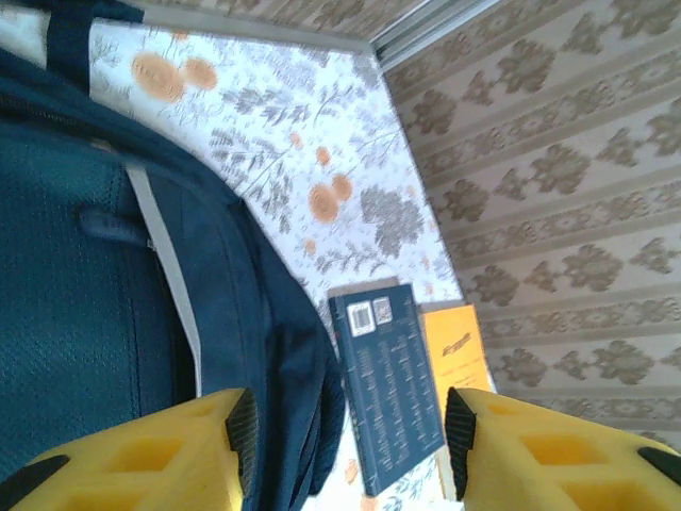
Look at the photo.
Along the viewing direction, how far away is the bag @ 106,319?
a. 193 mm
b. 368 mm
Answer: a
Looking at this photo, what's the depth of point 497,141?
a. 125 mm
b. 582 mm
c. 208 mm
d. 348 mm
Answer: b
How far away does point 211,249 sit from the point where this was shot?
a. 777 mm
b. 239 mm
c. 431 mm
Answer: b
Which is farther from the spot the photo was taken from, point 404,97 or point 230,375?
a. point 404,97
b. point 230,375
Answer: a
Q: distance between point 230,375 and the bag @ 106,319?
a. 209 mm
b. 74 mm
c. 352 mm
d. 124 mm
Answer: b
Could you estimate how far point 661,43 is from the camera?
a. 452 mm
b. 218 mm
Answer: a
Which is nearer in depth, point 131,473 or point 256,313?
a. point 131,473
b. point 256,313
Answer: a
